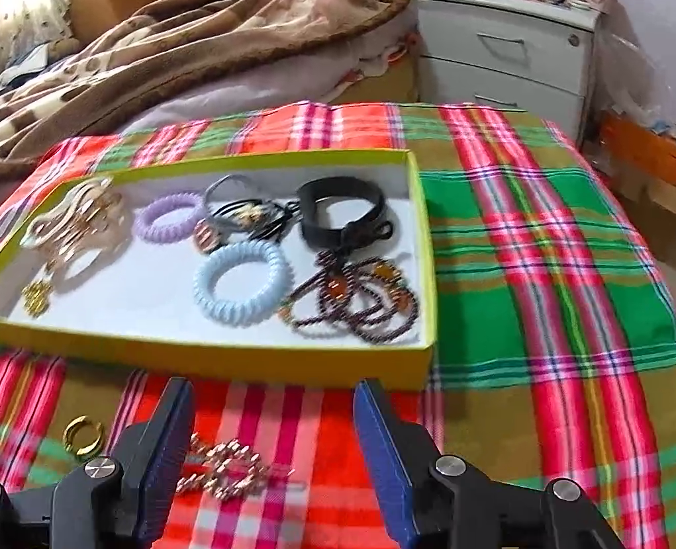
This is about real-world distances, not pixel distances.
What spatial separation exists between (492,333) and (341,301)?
0.08 m

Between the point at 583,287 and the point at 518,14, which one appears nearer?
the point at 583,287

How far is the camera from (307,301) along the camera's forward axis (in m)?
0.21

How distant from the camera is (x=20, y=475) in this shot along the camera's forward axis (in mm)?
136

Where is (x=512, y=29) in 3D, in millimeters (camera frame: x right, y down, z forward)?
(366, -479, 651)

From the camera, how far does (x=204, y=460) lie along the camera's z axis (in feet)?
0.49

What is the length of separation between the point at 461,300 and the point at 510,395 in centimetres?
5.7

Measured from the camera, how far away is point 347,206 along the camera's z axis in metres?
0.26

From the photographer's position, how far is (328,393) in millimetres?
170

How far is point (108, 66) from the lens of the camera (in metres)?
0.87

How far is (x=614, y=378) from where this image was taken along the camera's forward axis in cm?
16.2

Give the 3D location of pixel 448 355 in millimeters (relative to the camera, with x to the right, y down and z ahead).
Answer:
(52, 37, 181)

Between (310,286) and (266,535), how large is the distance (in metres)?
0.12

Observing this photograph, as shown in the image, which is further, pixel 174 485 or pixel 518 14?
pixel 518 14

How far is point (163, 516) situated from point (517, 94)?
2.939 feet

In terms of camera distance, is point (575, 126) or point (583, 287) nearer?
point (583, 287)

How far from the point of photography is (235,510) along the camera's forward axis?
5.32 inches
